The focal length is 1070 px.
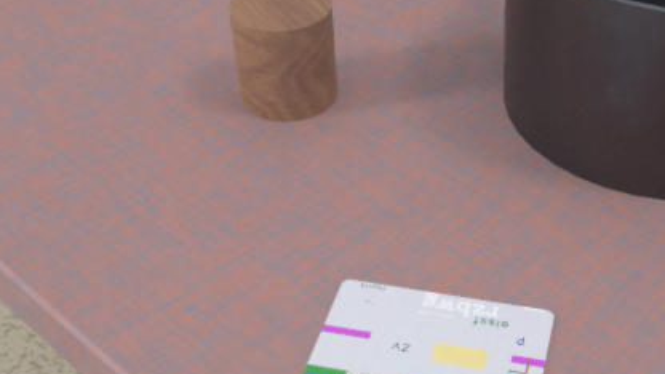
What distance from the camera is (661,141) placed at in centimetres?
44.3

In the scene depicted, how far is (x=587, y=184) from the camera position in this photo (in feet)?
1.557

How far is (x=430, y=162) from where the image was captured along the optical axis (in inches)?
19.47

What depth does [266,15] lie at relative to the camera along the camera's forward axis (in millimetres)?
507

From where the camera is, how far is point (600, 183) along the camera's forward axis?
472 mm

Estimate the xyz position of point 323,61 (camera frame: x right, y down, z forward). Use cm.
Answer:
(-0.4, -6.0, 51.5)

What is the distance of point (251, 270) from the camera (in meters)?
0.445

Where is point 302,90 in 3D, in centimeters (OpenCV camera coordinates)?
(-1.4, -4.6, 51.6)

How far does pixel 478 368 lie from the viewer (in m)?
0.393

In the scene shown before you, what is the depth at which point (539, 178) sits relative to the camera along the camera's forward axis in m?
0.480

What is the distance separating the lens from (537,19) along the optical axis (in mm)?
454
